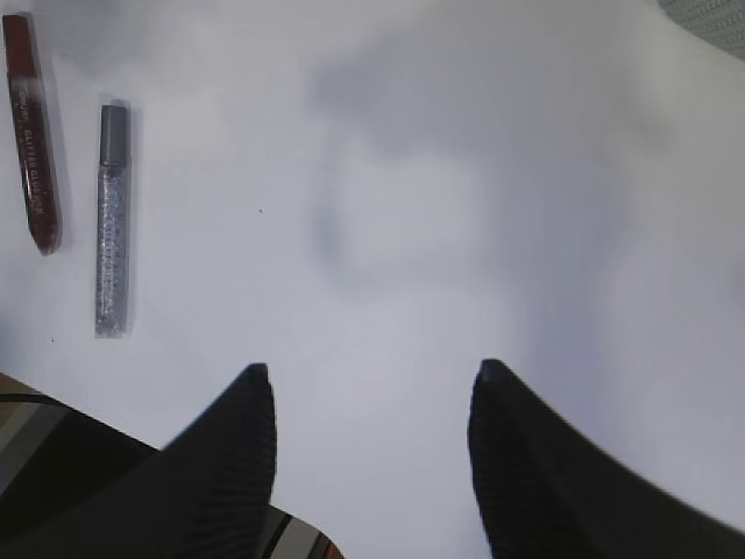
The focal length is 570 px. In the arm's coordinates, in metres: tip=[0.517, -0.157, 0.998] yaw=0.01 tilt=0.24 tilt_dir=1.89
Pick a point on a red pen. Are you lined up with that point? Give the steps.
Red pen: at (25, 82)
Going straight down, the gripper lands at: (389, 231)
Gap right in the picture ≈ -0.197 m
Gap up in the picture ≈ 0.080 m
Picture right, in the arm's axes = (cos(yaw), sin(yaw)) = (cos(0.01), sin(0.01)) = (1.000, 0.010)
Picture up, in the arm's axes = (-sin(yaw), cos(yaw)) = (-0.010, 1.000)
Move = gap right · picture right + gap up · picture up = -0.197 · (1.000, 0.010) + 0.080 · (-0.010, 1.000) = (-0.198, 0.078) m
New position = tip + move = (0.517, -0.157) + (-0.198, 0.078) = (0.319, -0.079) m
Distance to move = √((-0.198)² + 0.078²) = 0.213 m
Lined up (within 0.02 m)? 0.213 ≥ 0.02, so no
